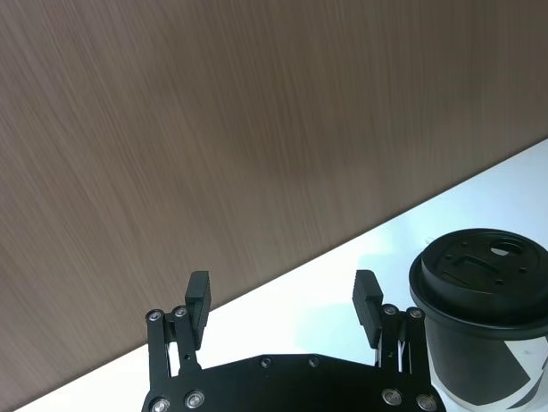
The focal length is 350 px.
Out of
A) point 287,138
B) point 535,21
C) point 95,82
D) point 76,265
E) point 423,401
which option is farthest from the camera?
point 535,21

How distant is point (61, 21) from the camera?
0.277 metres

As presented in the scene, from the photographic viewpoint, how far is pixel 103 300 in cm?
35.6

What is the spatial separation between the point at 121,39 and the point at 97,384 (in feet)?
1.102

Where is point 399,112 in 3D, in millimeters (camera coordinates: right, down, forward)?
(162, -121, 454)

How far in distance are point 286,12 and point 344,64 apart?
9.0 cm

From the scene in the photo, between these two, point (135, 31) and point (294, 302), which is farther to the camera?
point (294, 302)

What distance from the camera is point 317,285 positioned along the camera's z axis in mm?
412

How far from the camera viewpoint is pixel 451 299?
203 mm

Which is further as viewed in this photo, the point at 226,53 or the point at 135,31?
the point at 226,53

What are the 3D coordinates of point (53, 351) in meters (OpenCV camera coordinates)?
(-0.224, 0.147, 0.348)

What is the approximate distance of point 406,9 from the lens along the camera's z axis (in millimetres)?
414

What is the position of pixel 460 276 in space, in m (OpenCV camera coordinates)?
(0.113, 0.043, 0.212)

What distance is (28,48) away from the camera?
0.895 feet

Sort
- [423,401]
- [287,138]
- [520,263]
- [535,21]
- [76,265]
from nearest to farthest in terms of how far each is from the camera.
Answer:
[423,401] < [520,263] < [76,265] < [287,138] < [535,21]

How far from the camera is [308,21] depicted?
36.6 centimetres

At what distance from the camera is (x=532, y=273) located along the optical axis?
19.9cm

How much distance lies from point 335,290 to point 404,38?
312 millimetres

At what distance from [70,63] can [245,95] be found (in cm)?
15.8

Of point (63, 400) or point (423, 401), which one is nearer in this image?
point (423, 401)

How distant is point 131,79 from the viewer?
310 millimetres

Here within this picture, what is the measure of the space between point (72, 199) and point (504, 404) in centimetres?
37.2

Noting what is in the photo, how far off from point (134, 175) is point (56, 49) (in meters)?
0.119
